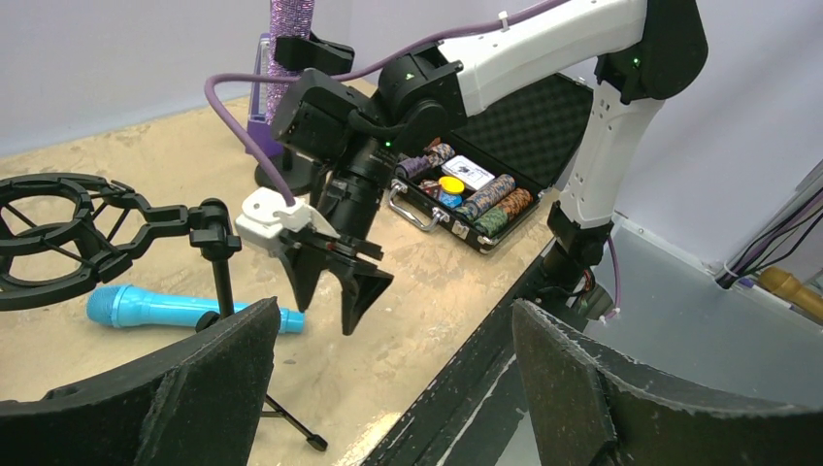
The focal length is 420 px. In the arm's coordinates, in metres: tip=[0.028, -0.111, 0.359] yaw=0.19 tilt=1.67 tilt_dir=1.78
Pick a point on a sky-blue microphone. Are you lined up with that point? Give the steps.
Sky-blue microphone: pixel (121, 306)
Spot straight below the gripper: below the image
Offset right in the image ≈ -0.259 m
Offset up in the image ≈ 0.193 m
Image right, in the arm's axes = (cos(yaw), sin(yaw)) = (cos(0.19), sin(0.19)) = (0.982, 0.189)
Image up, in the arm's axes = (-sin(yaw), cos(yaw)) = (-0.189, 0.982)
Move = offset right * image right + offset up * image up = -0.259 * (0.982, 0.189) + 0.193 * (-0.189, 0.982) = (-0.291, 0.141) m
New position = tip + move = (0.028, -0.111) + (-0.291, 0.141) = (-0.263, 0.030) m
Distance to move = sqrt((-0.291)^2 + 0.141^2) = 0.323 m
Lined up (within 0.02 m)? 0.323 >= 0.02, so no
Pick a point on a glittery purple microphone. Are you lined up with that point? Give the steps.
Glittery purple microphone: pixel (286, 26)
Spot straight below the gripper: below the image
Offset right in the image ≈ -0.119 m
Offset up in the image ≈ 0.356 m
Image right, in the arm's axes = (cos(yaw), sin(yaw)) = (cos(0.19), sin(0.19)) = (0.982, 0.189)
Image up, in the arm's axes = (-sin(yaw), cos(yaw)) = (-0.189, 0.982)
Move = offset right * image right + offset up * image up = -0.119 * (0.982, 0.189) + 0.356 * (-0.189, 0.982) = (-0.184, 0.327) m
New position = tip + move = (0.028, -0.111) + (-0.184, 0.327) = (-0.156, 0.216) m
Distance to move = sqrt((-0.184)^2 + 0.327^2) = 0.375 m
Lined up (within 0.02 m)? 0.375 >= 0.02, so no
